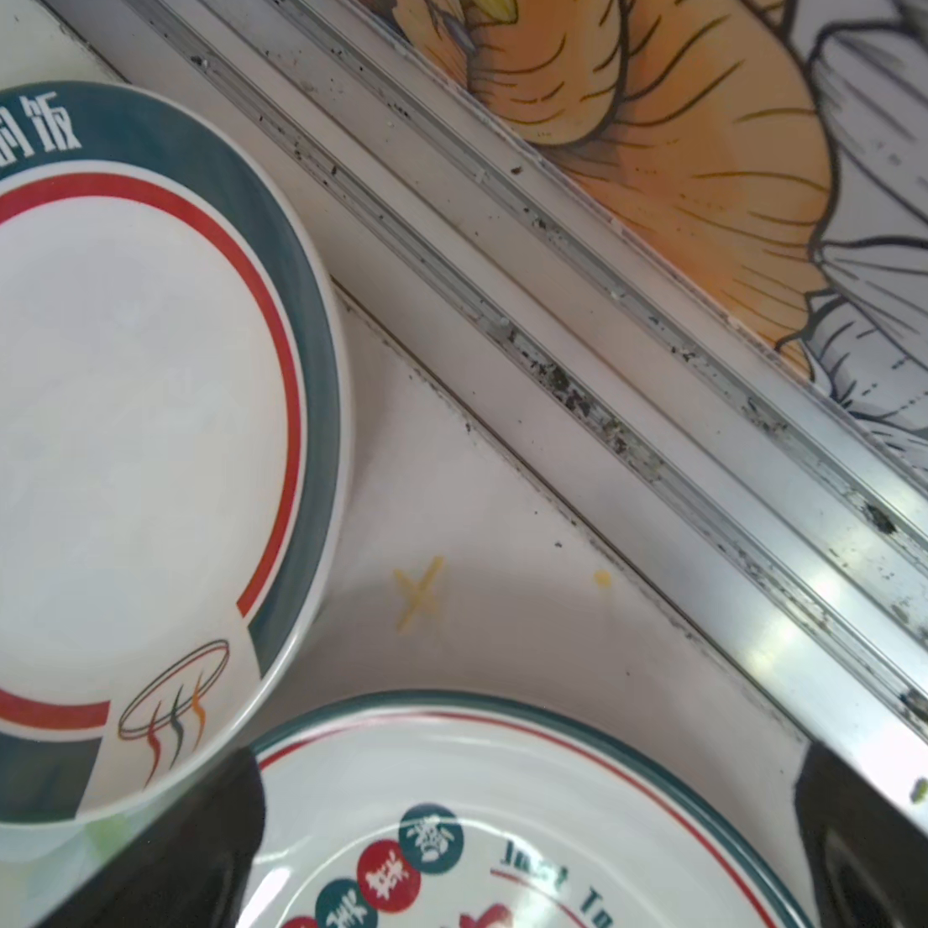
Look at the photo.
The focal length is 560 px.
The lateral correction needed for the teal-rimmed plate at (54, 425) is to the left.
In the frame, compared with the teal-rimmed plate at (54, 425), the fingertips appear lower.
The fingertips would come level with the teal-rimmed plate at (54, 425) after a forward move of 11.2cm.
